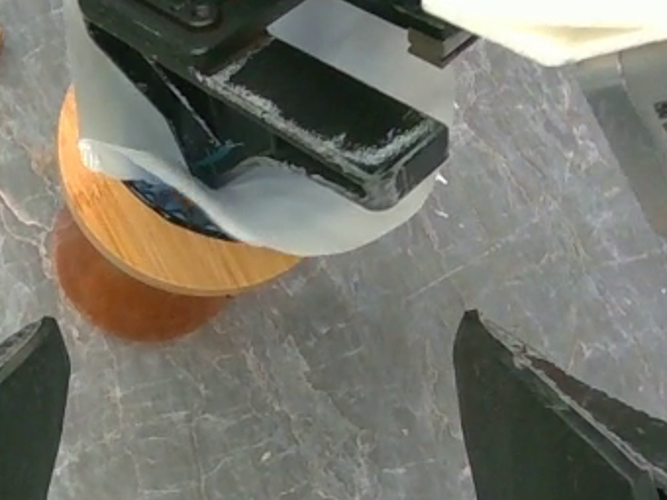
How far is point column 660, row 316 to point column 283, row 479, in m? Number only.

0.248

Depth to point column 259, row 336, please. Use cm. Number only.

42.4

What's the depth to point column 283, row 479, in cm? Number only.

41.0

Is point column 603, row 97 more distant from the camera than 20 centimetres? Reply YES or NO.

NO

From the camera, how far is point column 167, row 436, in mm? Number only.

396

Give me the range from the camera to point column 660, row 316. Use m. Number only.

0.512

